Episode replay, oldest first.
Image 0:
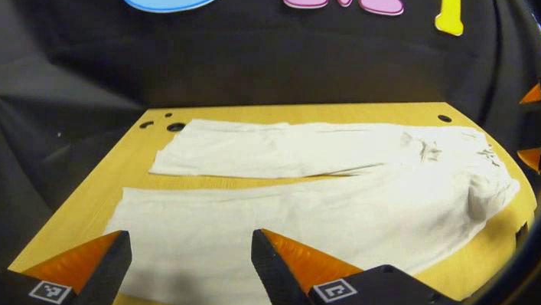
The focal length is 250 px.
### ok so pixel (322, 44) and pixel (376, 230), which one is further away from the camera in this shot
pixel (322, 44)

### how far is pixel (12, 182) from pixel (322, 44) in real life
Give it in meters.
0.923 meters

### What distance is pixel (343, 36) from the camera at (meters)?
0.516 meters

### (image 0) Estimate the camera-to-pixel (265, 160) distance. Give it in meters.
0.470 meters

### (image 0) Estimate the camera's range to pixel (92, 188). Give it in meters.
0.363 meters

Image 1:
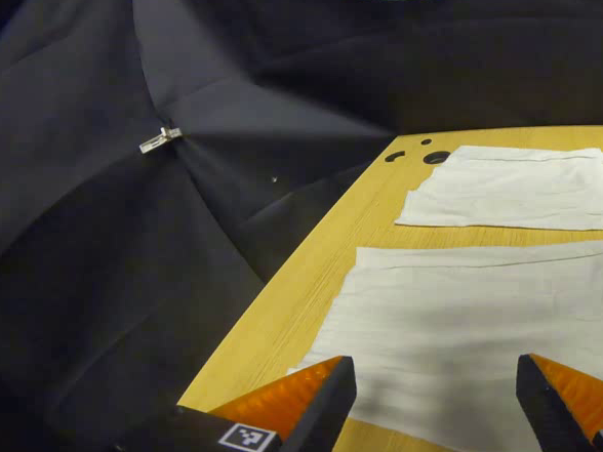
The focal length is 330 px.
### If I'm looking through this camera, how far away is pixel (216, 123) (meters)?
0.670 meters

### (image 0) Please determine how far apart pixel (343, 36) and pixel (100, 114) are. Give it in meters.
0.707 meters

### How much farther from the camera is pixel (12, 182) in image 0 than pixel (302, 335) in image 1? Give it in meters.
0.059 meters

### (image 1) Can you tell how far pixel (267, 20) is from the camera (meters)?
0.528 meters

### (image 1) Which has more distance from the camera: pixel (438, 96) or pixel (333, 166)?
pixel (333, 166)

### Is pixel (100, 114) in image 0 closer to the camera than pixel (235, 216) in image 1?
yes

